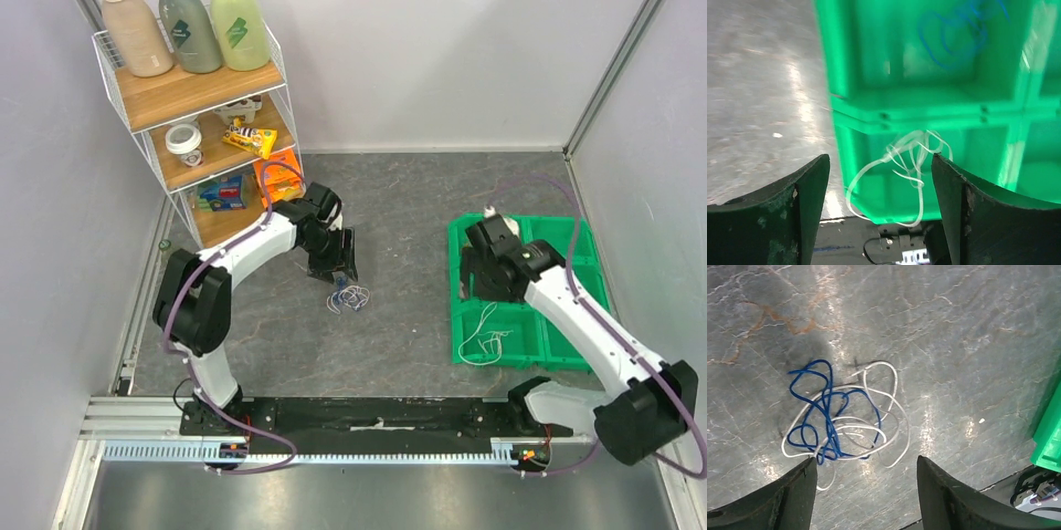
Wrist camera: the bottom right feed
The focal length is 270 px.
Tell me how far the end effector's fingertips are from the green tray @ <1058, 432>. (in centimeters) 27.1
